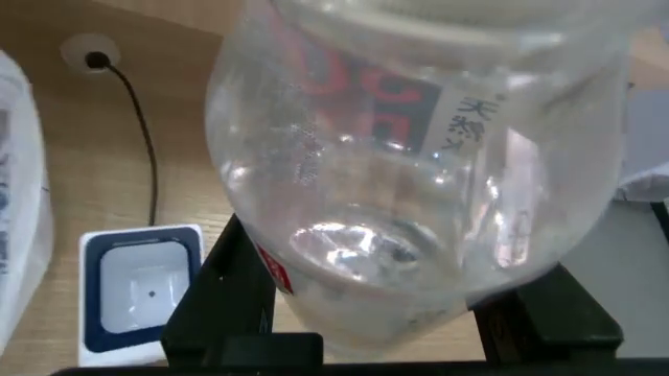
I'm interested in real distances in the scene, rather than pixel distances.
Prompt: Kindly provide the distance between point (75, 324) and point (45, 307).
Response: Approximately 2.9 cm.

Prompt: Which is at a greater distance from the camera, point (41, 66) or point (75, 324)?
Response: Point (41, 66).

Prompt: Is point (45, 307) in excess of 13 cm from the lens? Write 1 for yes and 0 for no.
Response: 1

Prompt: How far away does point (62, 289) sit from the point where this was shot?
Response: Approximately 31.3 cm.

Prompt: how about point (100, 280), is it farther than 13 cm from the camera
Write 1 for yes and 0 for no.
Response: 1

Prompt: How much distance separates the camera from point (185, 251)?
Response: Approximately 34.2 cm.

